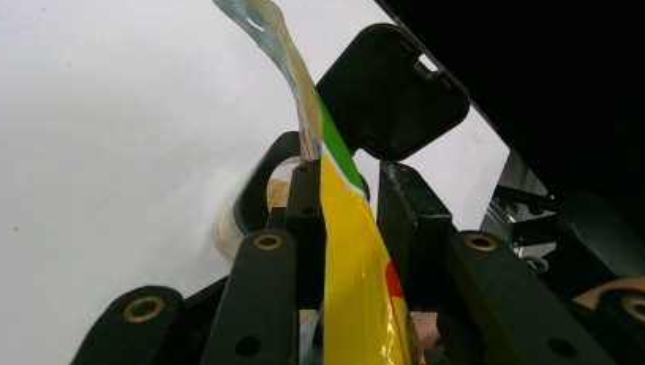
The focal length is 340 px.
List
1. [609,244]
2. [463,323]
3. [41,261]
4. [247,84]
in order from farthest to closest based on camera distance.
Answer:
[609,244] → [247,84] → [41,261] → [463,323]

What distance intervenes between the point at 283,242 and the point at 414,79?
0.454ft

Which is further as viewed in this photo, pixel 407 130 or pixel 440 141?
pixel 440 141

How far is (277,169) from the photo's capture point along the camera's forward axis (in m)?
0.206

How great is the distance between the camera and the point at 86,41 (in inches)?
9.83

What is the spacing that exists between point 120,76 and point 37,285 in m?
0.152

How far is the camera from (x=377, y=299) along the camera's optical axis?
6.9 cm

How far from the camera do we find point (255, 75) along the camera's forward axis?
31.1 cm

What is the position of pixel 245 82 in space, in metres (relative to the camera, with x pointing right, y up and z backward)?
(-0.068, 0.088, -0.304)

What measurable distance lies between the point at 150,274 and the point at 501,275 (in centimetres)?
22.4

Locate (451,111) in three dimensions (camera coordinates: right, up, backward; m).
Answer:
(0.069, 0.038, -0.185)

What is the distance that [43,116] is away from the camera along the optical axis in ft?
0.732

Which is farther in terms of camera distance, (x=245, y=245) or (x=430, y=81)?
(x=430, y=81)

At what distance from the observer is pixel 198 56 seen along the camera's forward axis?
290mm

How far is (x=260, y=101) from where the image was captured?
305 mm

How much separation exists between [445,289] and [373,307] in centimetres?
2.3

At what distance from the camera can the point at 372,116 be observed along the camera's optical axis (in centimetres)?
20.6

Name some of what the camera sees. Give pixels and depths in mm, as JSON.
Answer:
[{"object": "open container", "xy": [260, 198], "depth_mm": 194}, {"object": "yellow bag", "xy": [362, 263], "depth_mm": 75}]
